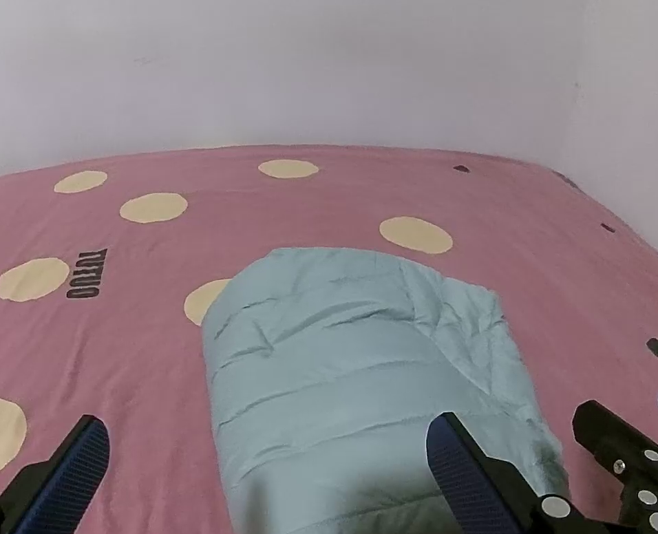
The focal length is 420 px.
Which has the larger depth value, the light blue-grey puffy jacket at pixel (x=338, y=378) or the point at (x=167, y=399)?
The point at (x=167, y=399) is more distant.
From this vantage point, how far off is the point at (x=518, y=111)?
Approximately 98.9 centimetres.
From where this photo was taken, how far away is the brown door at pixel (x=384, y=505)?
This photo doesn't show any brown door.
